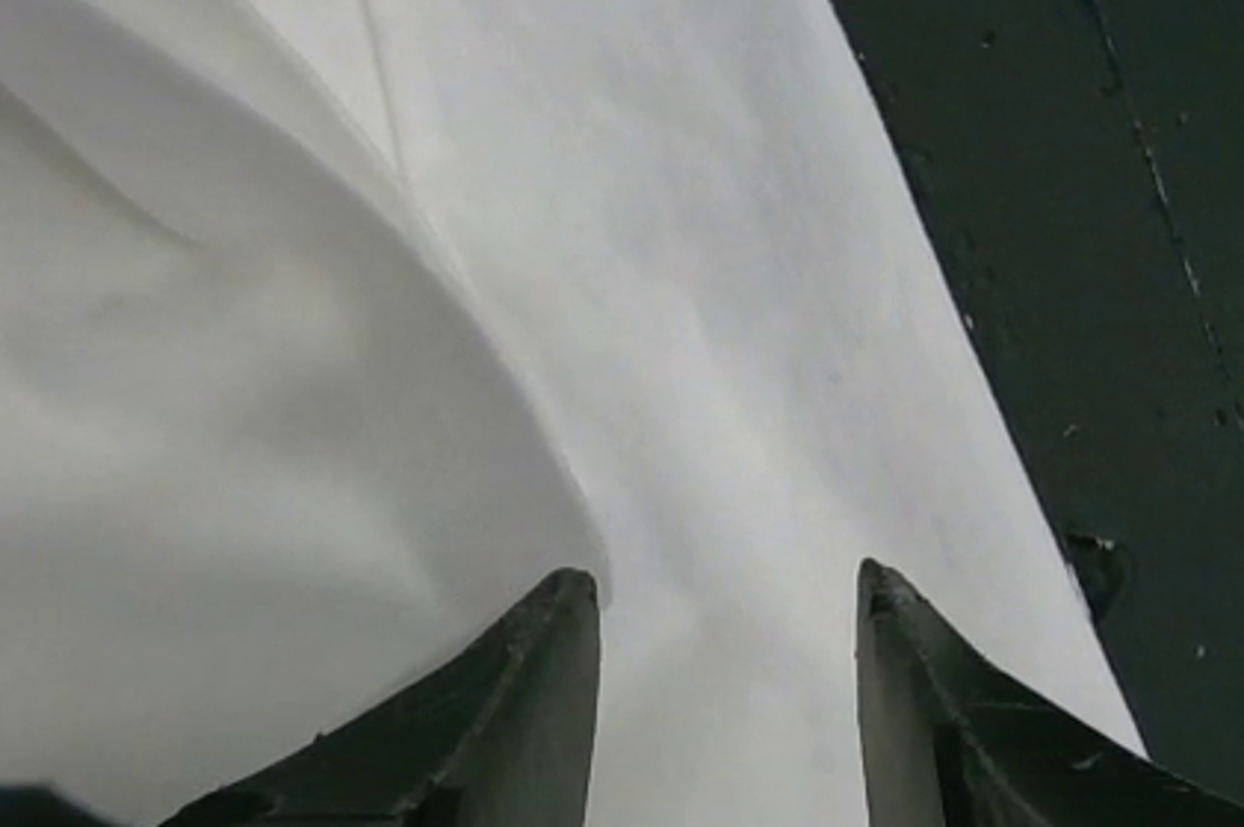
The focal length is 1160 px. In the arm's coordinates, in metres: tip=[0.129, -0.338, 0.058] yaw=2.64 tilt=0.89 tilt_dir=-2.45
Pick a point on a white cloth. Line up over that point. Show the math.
White cloth: at (329, 196)
Where the gripper would land: (606, 549)
Gap right in the image: about -0.044 m
Gap up in the image: about 0.055 m
Image right, in the arm's axes = (cos(yaw), sin(yaw)) = (cos(2.64), sin(2.64)) = (-0.877, 0.481)
Image up, in the arm's axes = (-sin(yaw), cos(yaw)) = (-0.481, -0.877)
Move = gap right * image right + gap up * image up = -0.044 * (-0.877, 0.481) + 0.055 * (-0.481, -0.877) = (0.012, -0.069) m
New position = tip + move = (0.129, -0.338) + (0.012, -0.069) = (0.141, -0.407) m
Distance to move = sqrt(0.012^2 + (-0.069)^2) = 0.070 m
Lined up already (within 0.02 m)? 0.070 >= 0.02, so no
